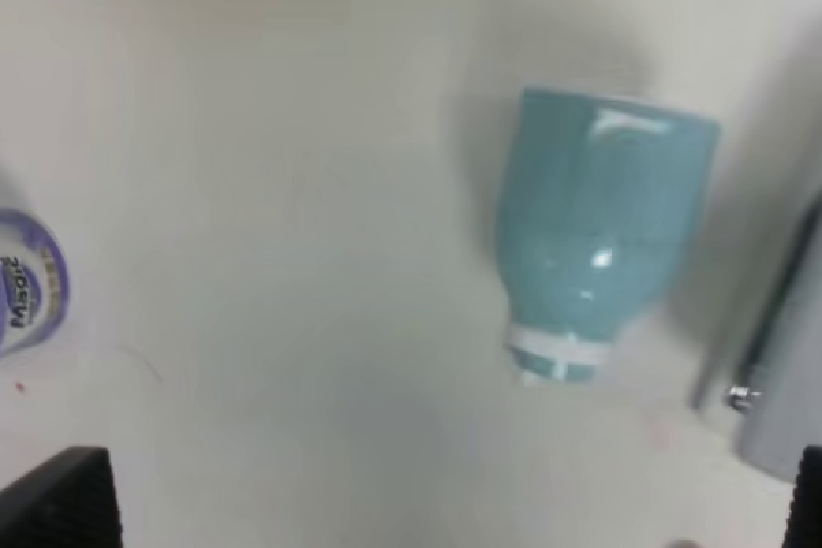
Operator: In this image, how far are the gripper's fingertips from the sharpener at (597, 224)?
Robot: ~11.9 centimetres.
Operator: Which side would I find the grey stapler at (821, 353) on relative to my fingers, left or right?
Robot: Right.
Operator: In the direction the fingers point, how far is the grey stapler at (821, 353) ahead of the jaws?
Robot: ~10.2 centimetres.
